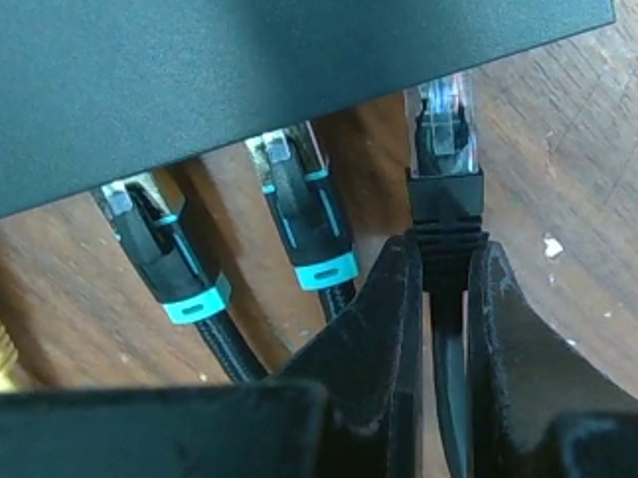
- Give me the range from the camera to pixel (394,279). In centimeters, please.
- About 11.7 centimeters.
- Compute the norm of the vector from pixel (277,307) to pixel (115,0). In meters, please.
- About 0.075 meters.
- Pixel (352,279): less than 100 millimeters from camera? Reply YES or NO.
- NO.
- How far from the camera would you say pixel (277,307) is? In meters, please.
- About 0.168 meters.
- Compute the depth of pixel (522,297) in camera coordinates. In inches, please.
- About 4.2 inches.
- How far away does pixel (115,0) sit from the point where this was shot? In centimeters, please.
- About 11.3 centimeters.
